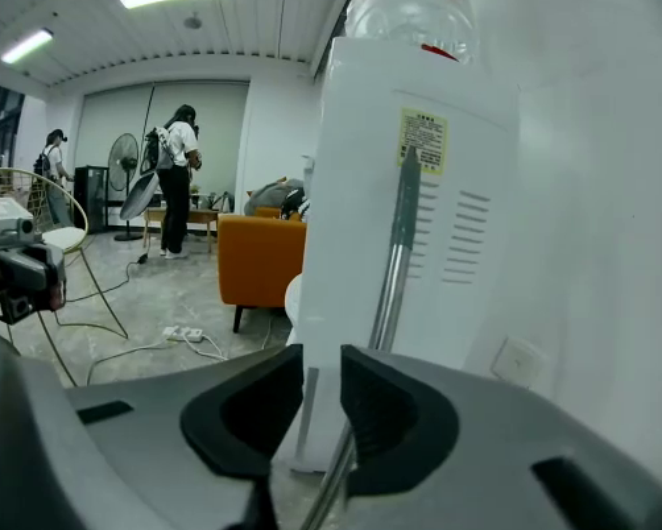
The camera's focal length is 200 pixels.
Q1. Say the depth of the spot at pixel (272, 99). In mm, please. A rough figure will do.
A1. 2348 mm.

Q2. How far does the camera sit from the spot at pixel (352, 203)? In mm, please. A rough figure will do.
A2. 213 mm.

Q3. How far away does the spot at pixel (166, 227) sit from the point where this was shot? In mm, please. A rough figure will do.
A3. 1568 mm.

